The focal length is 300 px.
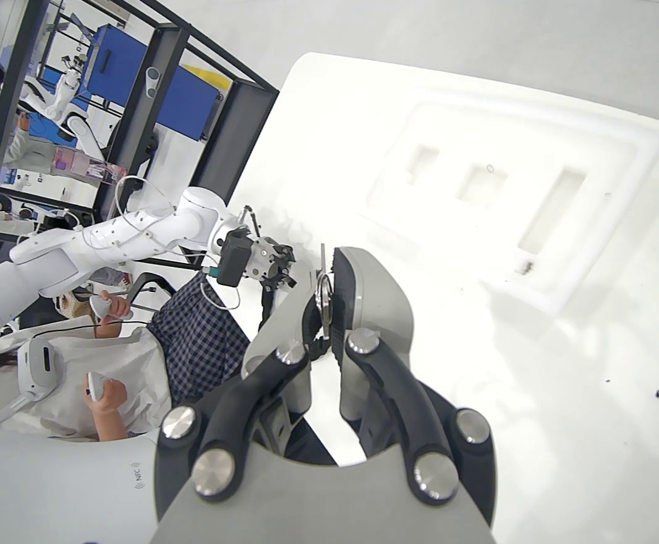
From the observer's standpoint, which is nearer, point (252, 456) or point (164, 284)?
point (252, 456)

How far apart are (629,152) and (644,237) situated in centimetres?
8.8

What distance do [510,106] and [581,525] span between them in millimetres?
477

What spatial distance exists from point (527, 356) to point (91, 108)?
458.9 centimetres

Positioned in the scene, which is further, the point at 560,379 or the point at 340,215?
the point at 340,215

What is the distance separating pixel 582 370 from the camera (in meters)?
0.29

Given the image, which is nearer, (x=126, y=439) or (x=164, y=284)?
(x=126, y=439)

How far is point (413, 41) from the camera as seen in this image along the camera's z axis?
44.12 inches

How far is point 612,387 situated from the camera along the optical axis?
0.907 ft

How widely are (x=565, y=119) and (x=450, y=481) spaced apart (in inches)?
16.12

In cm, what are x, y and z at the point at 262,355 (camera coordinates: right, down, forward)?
(-2.1, 2.5, 9.2)

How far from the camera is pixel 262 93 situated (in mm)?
1085

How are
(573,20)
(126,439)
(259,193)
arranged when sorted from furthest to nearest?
(573,20), (259,193), (126,439)

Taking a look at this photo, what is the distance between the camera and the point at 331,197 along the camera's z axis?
0.55 m

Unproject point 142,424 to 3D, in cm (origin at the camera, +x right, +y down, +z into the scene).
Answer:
(-52.7, 42.6, 82.3)

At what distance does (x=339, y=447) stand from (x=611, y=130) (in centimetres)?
54.7

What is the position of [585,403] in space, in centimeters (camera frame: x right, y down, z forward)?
(26.9, 13.9, 29.0)

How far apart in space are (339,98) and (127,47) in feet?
6.04

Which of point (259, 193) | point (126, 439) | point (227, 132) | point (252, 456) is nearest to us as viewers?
point (252, 456)

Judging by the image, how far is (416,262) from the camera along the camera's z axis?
0.43m

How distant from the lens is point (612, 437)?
0.27 m

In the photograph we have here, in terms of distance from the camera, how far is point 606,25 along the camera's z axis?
28.50 inches

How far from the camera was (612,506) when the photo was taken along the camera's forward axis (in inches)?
10.25
